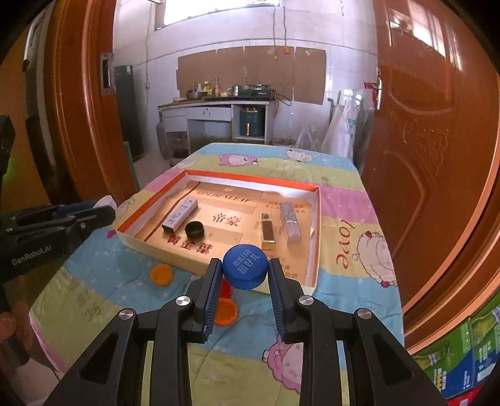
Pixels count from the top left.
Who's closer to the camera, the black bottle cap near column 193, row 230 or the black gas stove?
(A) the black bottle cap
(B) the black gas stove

A

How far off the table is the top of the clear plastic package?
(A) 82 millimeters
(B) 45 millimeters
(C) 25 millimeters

C

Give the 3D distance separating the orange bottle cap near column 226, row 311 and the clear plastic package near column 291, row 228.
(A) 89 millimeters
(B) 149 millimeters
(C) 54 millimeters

B

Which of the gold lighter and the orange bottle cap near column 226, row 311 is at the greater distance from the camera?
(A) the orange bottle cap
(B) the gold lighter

B

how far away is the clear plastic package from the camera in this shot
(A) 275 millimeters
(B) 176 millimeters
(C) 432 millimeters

A

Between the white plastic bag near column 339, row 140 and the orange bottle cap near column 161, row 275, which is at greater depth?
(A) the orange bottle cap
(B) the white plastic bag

B

